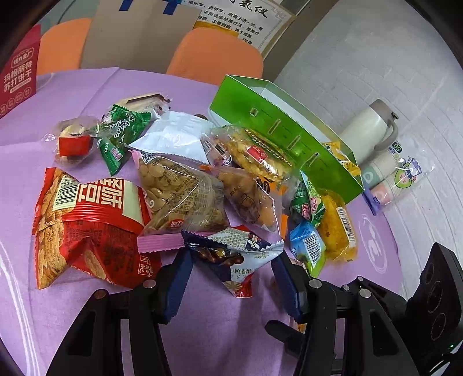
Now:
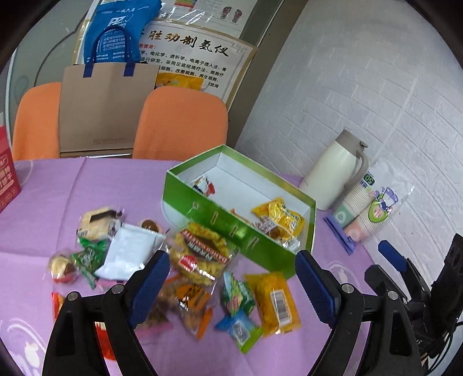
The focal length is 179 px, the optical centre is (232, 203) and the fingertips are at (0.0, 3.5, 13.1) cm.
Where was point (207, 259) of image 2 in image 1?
[275, 157]
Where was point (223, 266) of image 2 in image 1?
[289, 170]
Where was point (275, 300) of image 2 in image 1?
[342, 216]
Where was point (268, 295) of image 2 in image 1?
[333, 212]
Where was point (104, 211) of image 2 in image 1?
[148, 95]
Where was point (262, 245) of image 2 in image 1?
[322, 163]
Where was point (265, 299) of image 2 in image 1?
[328, 216]
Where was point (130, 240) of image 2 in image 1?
[184, 118]
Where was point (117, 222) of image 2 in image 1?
[165, 105]
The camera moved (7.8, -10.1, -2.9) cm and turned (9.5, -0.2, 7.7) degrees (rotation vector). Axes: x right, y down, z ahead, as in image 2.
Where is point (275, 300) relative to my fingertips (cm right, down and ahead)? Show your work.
Match in image 1: (342, 216)
Lens distortion: too large to triangulate
Estimated depth ≈ 21.0 cm
Right of the camera ≈ 5.8 cm
Down from the camera ≈ 13.0 cm
Offset = (right, down, depth) - fingertips = (5.8, 13.0, 21.0) - (0.0, 3.5, 13.1) = (5.8, 9.5, 7.9) cm
Between the fingers? no
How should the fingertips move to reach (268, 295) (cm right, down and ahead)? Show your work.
Match in image 1: (333, 212)
Lens distortion: too large to triangulate
Estimated depth ≈ 21.7 cm
Right of the camera ≈ 4.9 cm
Down from the camera ≈ 12.6 cm
Offset = (right, down, depth) - fingertips = (4.9, 12.6, 21.7) - (0.0, 3.5, 13.1) = (4.9, 9.1, 8.6) cm
Between the fingers? no
